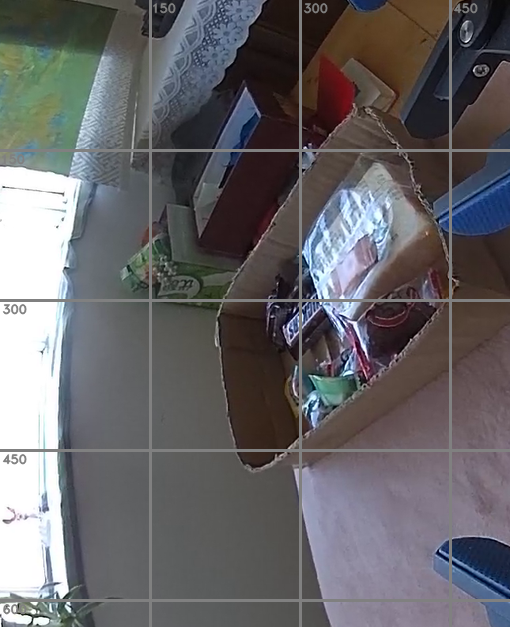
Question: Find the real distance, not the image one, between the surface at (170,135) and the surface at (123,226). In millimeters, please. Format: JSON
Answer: {"answer_mm": 296}

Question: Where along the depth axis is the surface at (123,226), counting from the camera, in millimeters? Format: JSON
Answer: {"answer_mm": 1113}

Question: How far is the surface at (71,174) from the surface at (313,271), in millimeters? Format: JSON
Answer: {"answer_mm": 938}

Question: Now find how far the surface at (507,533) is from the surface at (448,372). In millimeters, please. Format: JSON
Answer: {"answer_mm": 108}

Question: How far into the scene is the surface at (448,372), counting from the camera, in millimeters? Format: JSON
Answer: {"answer_mm": 288}

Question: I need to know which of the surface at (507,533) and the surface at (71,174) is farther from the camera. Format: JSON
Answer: {"answer": "surface at (71,174)"}

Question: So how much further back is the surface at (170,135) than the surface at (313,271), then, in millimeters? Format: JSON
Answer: {"answer_mm": 858}

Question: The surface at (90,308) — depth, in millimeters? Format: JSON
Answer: {"answer_mm": 934}

